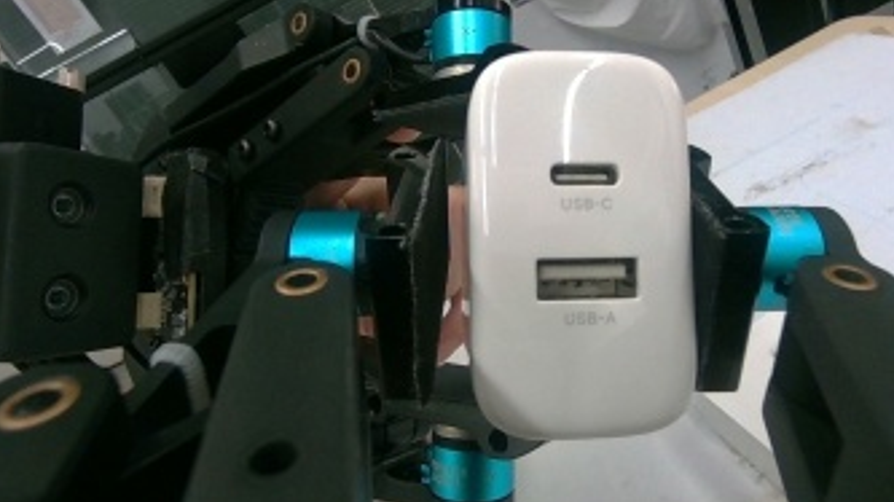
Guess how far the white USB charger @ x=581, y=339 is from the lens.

roughly 8.2 centimeters

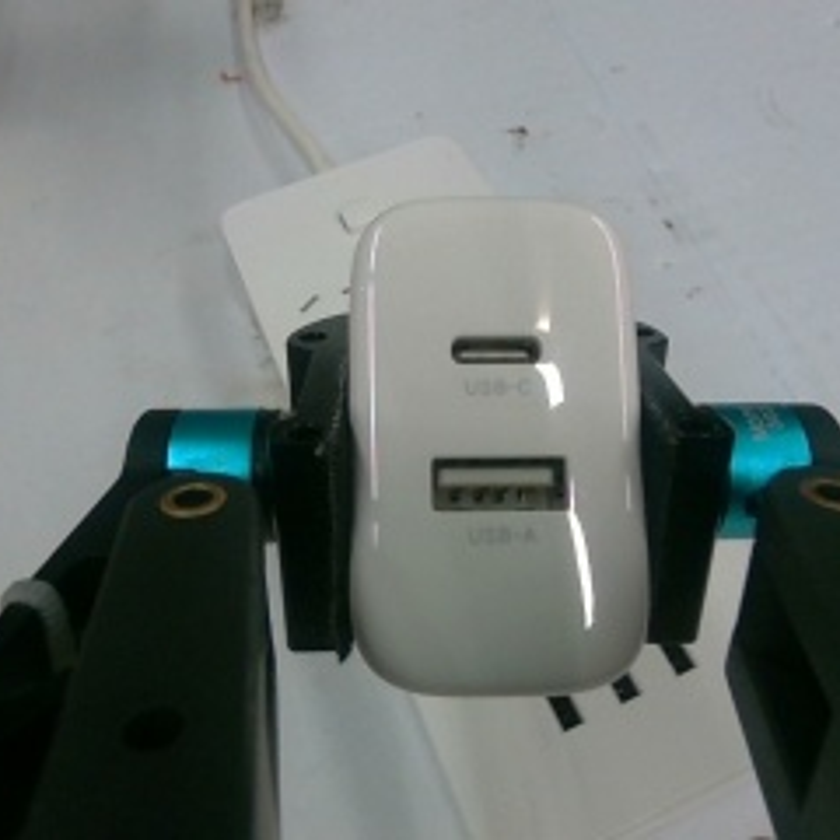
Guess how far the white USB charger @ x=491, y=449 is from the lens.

roughly 9.0 centimeters

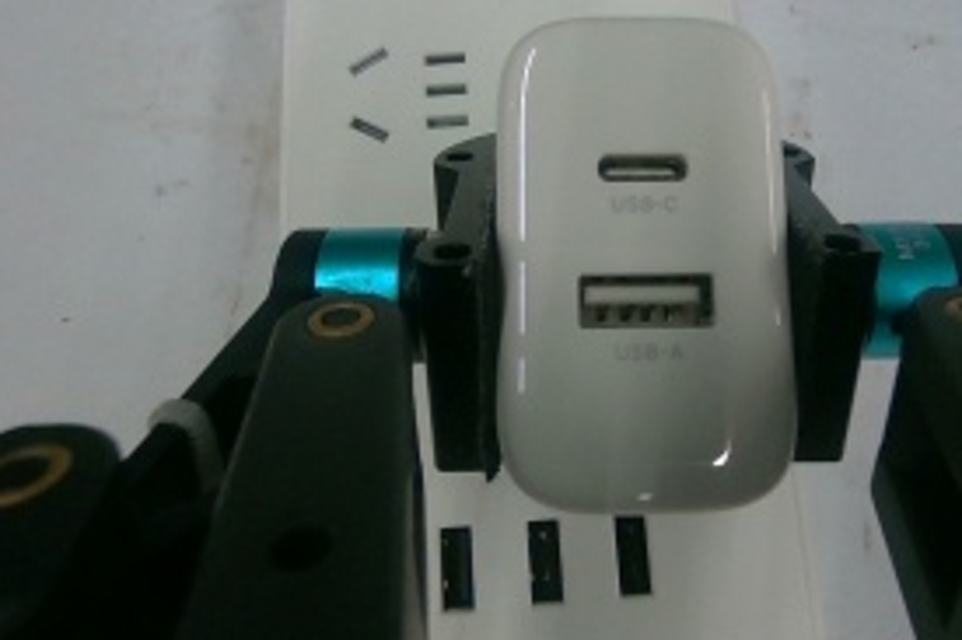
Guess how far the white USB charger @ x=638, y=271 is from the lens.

roughly 8.8 centimeters

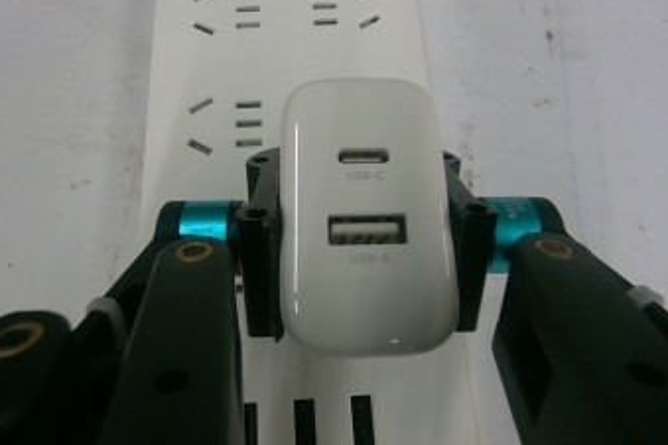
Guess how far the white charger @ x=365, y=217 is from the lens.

roughly 8.4 centimeters

